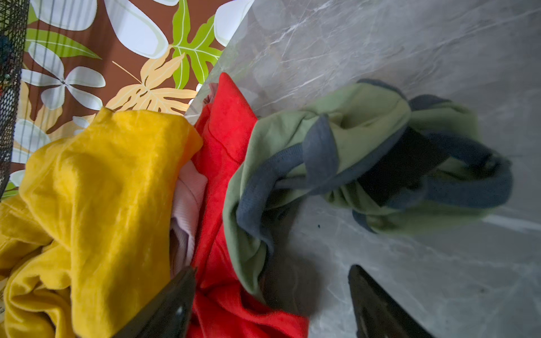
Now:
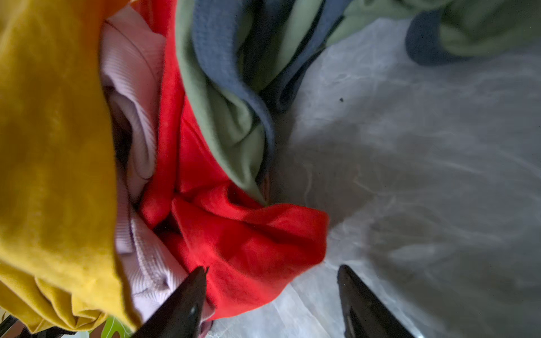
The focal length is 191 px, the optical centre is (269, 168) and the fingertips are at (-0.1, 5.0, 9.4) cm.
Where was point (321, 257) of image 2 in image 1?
out of view
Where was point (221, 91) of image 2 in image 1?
[244, 229]
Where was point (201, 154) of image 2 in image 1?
[222, 263]
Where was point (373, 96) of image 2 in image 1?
[338, 230]
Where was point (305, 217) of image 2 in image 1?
[293, 323]
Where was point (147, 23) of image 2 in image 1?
[195, 166]
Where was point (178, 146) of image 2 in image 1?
[207, 257]
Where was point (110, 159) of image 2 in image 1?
[166, 266]
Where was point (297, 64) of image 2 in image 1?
[290, 204]
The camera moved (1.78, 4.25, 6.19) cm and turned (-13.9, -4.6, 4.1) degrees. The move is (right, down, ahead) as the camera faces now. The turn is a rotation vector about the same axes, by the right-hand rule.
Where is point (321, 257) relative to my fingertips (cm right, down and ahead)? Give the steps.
Match in image 1: out of view, so can't triangulate
Depth ≈ 9.2 cm
Right of the camera ≈ 2.5 cm
Down from the camera ≈ 4.1 cm
From the fingertips = (right, down, depth) - fingertips = (2.5, 4.1, 9.2) - (-0.1, 5.0, 9.4) = (2.6, -0.9, -0.2) cm
Would closing now pinch that exact spot? maybe
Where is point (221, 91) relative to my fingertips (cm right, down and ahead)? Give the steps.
Match in image 1: (244, 229)
Lens distortion: small, but non-square pixels can throw off triangulation
Depth ≈ 9.0 cm
Right of the camera ≈ -2.3 cm
Down from the camera ≈ -3.4 cm
From the fingertips = (right, down, depth) - fingertips = (-2.3, -3.4, 9.0) - (-0.1, 5.0, 9.4) = (-2.2, -8.4, -0.4) cm
Would closing now pinch that exact spot? no
